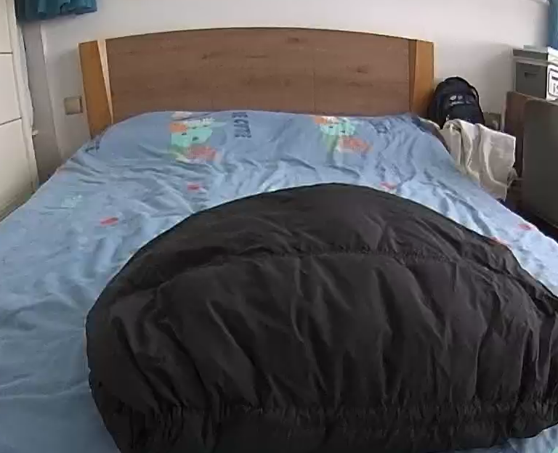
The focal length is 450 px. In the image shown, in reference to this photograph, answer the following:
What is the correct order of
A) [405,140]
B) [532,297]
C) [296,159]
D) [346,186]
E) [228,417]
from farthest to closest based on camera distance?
[405,140]
[296,159]
[346,186]
[532,297]
[228,417]

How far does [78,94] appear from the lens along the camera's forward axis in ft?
6.254

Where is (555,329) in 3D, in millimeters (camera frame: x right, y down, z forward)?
(300, 83, 405)

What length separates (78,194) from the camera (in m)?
1.190

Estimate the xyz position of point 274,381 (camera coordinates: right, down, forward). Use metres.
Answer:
(-0.002, 0.122, 0.342)

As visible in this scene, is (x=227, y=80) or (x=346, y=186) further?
(x=227, y=80)

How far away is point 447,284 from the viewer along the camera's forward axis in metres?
0.419

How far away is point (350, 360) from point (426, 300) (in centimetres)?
10.0

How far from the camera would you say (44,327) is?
0.559 metres

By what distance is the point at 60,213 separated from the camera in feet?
3.387

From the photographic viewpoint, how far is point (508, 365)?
0.368 m

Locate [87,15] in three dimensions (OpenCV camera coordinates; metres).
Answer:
(-0.792, -1.032, 1.790)

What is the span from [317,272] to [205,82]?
65.59 inches

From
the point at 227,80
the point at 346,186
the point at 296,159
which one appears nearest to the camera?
the point at 346,186

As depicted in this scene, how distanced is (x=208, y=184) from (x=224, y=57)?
916 millimetres

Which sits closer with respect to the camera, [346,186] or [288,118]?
[346,186]

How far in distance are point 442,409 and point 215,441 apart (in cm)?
20.0

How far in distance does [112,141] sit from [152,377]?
1.446m

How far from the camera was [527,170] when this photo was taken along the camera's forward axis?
1596 mm

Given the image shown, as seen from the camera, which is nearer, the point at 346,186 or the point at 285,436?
the point at 285,436

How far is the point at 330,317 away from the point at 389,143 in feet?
4.552

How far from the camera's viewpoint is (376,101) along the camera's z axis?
198.1 centimetres

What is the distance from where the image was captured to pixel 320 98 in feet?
6.411
